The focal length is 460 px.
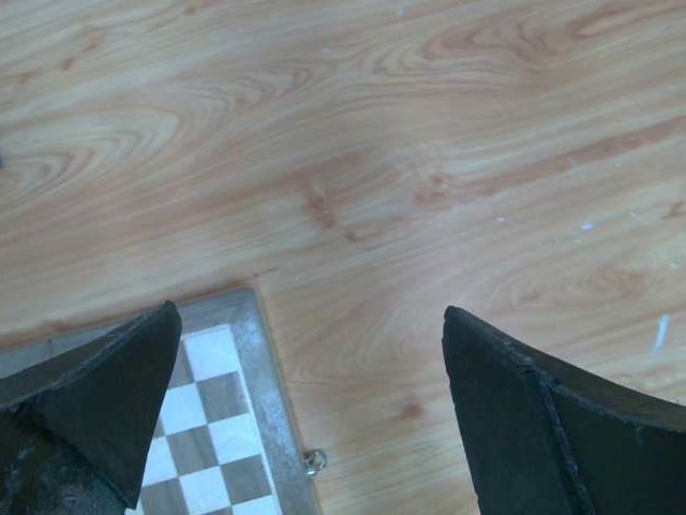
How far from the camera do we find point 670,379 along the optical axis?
38.6cm

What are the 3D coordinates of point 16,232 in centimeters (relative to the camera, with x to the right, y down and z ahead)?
(-23.8, -1.8, 32.0)

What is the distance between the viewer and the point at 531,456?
0.092 metres

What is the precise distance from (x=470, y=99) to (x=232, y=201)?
0.196 meters

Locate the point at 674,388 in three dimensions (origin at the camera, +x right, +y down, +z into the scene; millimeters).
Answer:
(267, 106, 387)

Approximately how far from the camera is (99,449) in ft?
0.300

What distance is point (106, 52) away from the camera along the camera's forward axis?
0.325 m

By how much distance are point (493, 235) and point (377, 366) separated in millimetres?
134

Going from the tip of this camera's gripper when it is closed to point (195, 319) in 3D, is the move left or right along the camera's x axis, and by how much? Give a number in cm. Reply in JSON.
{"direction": "left", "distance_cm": 9.0}

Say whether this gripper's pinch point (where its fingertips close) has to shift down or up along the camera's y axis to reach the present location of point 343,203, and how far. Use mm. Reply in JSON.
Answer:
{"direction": "up", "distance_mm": 59}

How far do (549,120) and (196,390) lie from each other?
0.331 m

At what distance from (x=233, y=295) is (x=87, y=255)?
11.5cm

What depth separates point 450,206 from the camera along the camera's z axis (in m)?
0.360

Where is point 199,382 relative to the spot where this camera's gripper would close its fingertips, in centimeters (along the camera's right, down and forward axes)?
(-8.8, 6.8, 16.5)

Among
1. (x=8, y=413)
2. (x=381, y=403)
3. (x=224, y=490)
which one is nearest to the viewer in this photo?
(x=8, y=413)

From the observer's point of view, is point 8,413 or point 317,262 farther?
point 317,262

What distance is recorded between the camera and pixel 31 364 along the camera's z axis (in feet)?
0.979

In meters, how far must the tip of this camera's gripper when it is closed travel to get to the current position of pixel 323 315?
0.203

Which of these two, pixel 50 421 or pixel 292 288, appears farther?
pixel 292 288

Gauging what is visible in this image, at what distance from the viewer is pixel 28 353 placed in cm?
29.9

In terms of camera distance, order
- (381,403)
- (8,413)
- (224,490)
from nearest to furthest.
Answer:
(8,413) → (224,490) → (381,403)

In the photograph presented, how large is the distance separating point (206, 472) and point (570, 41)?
420mm

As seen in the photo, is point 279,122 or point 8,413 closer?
point 8,413

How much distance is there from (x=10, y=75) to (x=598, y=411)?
1.319 feet

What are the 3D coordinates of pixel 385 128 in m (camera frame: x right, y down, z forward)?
(0.031, -0.097, 0.352)

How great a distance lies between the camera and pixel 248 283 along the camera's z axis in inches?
13.47

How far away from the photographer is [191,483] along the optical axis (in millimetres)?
315
